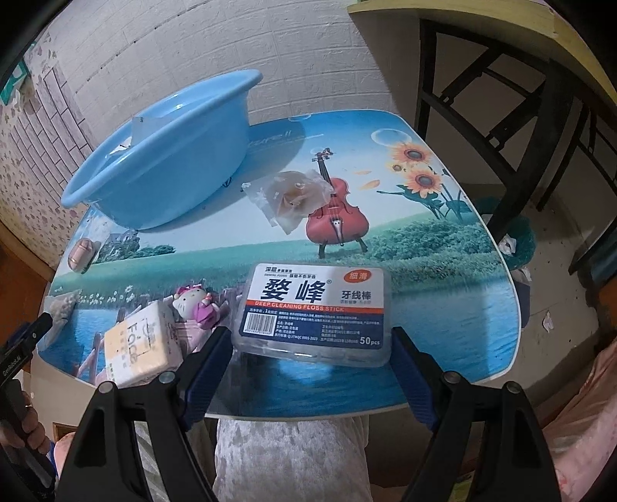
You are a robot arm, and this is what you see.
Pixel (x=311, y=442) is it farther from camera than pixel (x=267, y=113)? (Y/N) N
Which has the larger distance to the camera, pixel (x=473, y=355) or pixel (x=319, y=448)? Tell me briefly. Looks like pixel (x=319, y=448).
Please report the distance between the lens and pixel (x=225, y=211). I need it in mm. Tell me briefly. The camera is 202 mm from pixel (x=225, y=211).
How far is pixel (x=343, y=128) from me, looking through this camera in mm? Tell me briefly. The depth is 261 mm.
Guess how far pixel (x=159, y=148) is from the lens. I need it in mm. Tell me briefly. About 124 mm from the camera.
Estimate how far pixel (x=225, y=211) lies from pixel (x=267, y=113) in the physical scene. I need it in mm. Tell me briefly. Looks like 554 mm.
